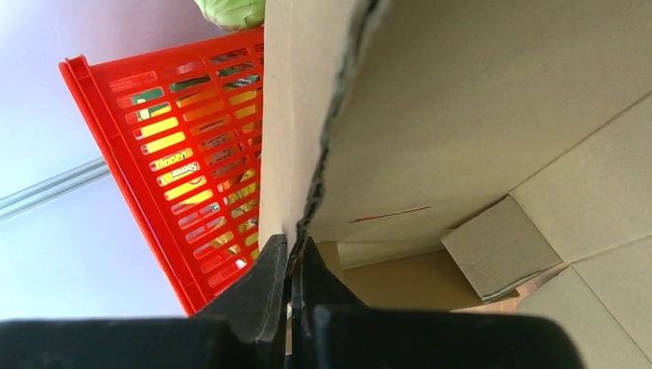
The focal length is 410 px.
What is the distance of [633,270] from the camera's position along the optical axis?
24.5 centimetres

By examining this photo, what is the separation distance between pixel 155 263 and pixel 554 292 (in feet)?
2.301

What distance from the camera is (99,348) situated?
0.101ft

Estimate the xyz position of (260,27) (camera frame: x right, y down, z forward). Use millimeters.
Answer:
(-70, -167, 436)

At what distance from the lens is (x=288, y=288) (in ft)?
0.321

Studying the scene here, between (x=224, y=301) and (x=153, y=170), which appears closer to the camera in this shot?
(x=224, y=301)

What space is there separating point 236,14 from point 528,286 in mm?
357

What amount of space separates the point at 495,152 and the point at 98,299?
772 mm

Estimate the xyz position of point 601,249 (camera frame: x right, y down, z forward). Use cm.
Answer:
(16.4, 3.9, 25.8)

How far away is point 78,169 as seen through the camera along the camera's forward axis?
0.798m

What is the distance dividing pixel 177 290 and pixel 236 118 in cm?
18.0

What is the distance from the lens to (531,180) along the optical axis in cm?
28.0

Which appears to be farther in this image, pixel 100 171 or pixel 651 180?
pixel 100 171

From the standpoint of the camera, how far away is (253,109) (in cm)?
43.1

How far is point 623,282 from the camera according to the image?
9.91 inches

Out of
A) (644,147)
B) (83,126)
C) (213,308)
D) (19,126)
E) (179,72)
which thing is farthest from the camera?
(83,126)

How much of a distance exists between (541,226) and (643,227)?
0.194ft

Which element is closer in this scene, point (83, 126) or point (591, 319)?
point (591, 319)

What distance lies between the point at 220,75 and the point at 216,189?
12.3 cm

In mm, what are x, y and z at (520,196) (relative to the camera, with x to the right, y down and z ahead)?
(131, 8, 289)

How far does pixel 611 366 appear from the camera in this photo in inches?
10.73

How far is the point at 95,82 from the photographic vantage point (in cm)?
35.3

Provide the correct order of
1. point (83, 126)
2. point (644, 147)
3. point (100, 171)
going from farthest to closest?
point (100, 171), point (83, 126), point (644, 147)
